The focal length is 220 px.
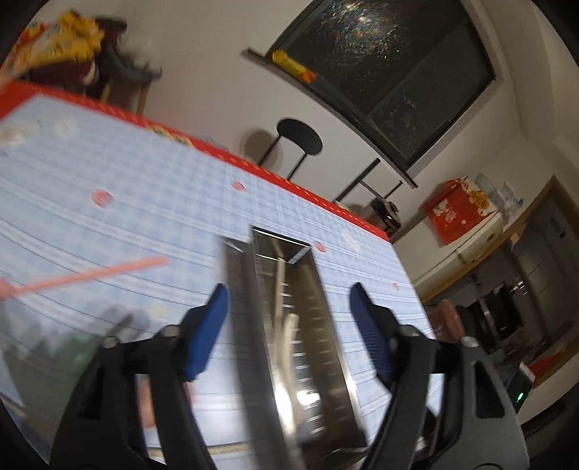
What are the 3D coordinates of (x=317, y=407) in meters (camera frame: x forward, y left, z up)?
(0.190, -0.032, -0.195)

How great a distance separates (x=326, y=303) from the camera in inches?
10.00

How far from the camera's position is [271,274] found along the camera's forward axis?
28.7cm

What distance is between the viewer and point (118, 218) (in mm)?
190

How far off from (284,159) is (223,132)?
379 mm

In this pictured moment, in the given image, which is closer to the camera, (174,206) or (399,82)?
(174,206)

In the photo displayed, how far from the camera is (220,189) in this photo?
0.33 metres

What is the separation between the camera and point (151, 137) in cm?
30.0

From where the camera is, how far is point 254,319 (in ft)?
0.68

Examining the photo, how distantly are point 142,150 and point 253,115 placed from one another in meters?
0.89

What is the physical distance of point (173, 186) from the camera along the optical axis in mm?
272

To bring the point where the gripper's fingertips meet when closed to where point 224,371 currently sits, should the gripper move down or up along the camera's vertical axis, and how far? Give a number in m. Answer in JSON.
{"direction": "down", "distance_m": 0.092}

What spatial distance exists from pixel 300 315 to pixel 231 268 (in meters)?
0.10

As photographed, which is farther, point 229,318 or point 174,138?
point 174,138

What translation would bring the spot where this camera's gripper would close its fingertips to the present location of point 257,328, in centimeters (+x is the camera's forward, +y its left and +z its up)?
(6.4, 2.9, -5.6)

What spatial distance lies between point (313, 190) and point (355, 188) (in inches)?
12.46

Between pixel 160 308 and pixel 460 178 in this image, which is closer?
pixel 160 308

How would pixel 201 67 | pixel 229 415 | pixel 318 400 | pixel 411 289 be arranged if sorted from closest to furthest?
pixel 229 415, pixel 318 400, pixel 411 289, pixel 201 67

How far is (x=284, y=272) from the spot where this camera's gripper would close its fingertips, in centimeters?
17.4

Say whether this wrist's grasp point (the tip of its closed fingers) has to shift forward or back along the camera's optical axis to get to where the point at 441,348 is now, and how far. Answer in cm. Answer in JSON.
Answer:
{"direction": "back", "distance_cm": 6.3}

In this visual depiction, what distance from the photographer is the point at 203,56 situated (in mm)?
726

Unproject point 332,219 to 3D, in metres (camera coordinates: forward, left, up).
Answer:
(0.523, -0.103, 0.029)

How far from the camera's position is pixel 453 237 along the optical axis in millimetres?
1426

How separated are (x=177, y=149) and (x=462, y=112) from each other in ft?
6.67

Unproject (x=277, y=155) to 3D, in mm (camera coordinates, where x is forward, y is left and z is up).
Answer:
(1193, 67, 427)

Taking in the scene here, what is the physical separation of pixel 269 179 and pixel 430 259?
5.495 ft

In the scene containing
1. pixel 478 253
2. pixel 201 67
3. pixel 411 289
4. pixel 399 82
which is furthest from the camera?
pixel 478 253
